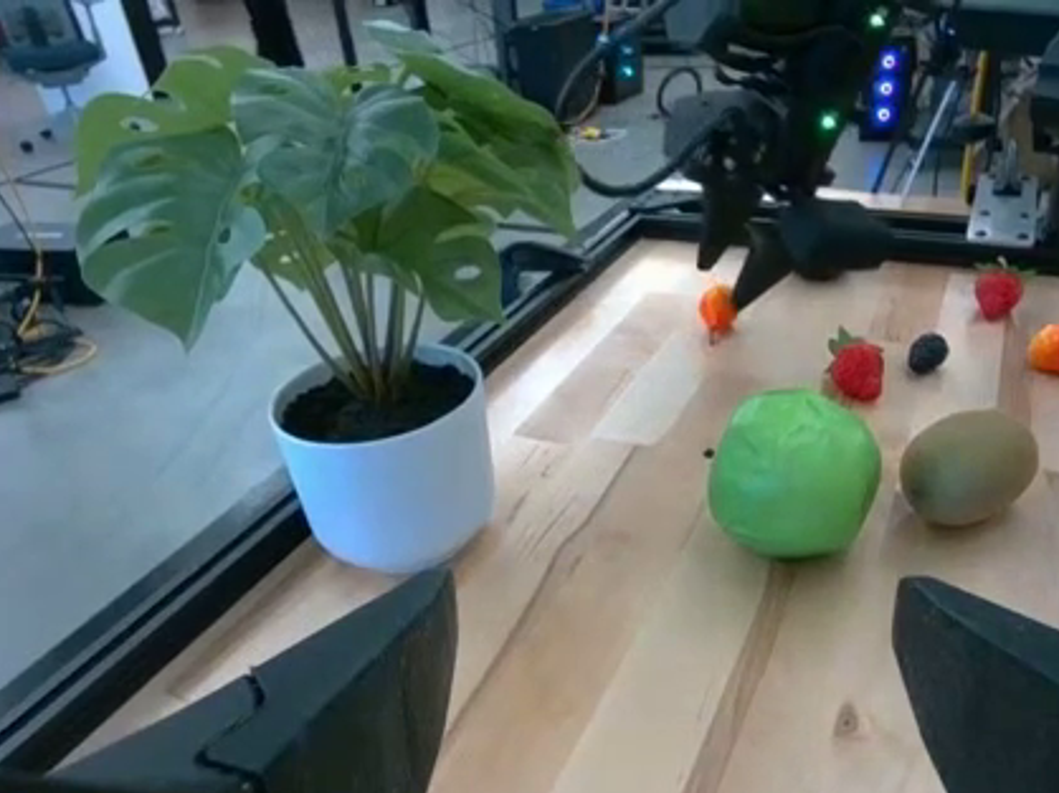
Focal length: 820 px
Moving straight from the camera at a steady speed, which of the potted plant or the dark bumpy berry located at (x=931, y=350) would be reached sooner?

the potted plant

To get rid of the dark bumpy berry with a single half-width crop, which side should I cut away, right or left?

right

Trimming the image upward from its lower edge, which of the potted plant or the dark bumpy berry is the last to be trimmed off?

the potted plant

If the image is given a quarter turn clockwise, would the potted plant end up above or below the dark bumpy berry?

above

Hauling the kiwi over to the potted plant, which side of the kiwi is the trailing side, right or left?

right

